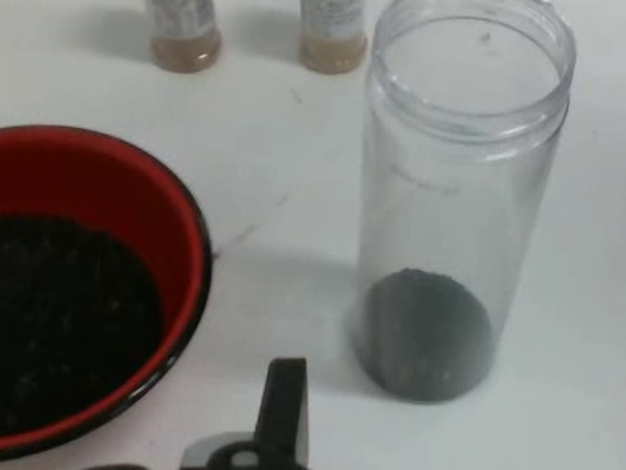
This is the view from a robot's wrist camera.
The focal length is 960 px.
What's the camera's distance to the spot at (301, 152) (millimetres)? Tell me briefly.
499 mm from the camera.
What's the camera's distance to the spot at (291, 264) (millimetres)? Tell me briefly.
456 mm from the camera.
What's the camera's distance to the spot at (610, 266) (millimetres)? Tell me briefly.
453 mm from the camera.
